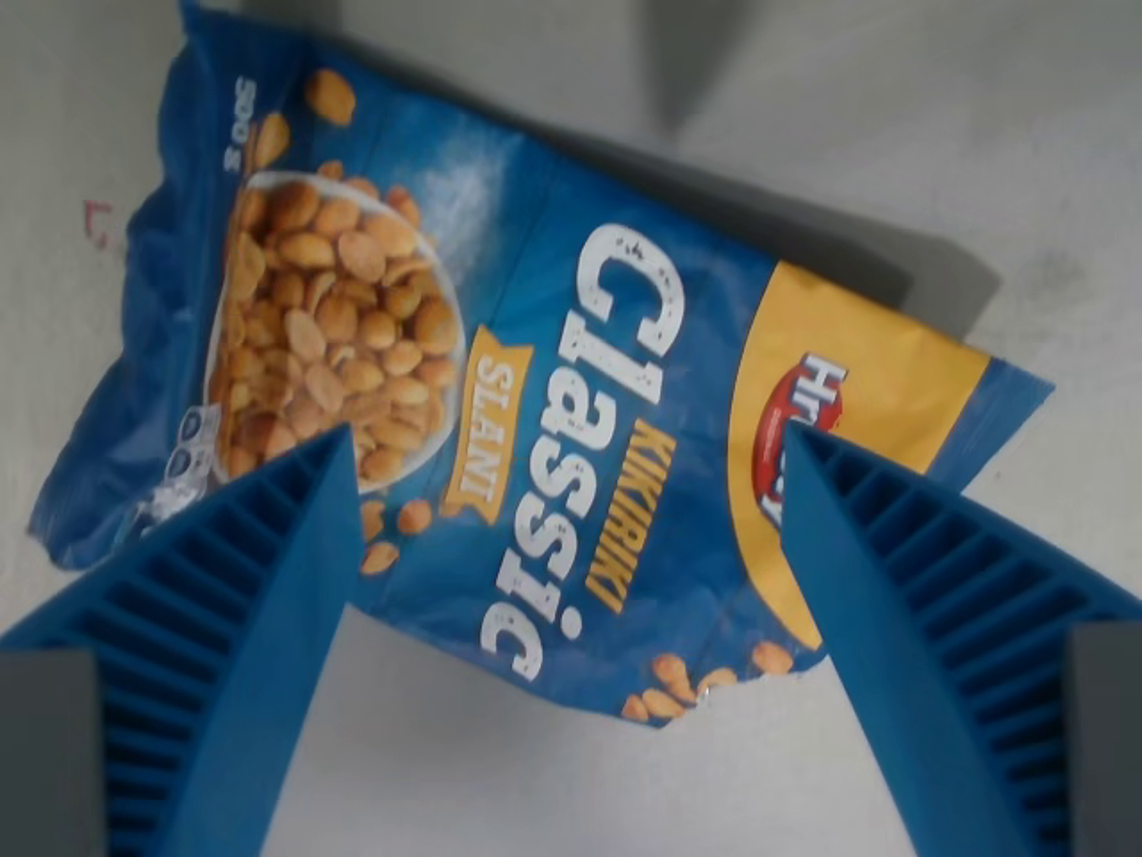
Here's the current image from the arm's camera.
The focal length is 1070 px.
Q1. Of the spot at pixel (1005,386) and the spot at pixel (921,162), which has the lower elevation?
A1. The spot at pixel (921,162).

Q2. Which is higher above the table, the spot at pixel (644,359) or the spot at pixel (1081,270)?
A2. The spot at pixel (644,359).

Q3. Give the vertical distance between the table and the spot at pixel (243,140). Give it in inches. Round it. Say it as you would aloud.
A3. One inch.

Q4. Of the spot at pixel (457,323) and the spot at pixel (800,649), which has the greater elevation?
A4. The spot at pixel (800,649).

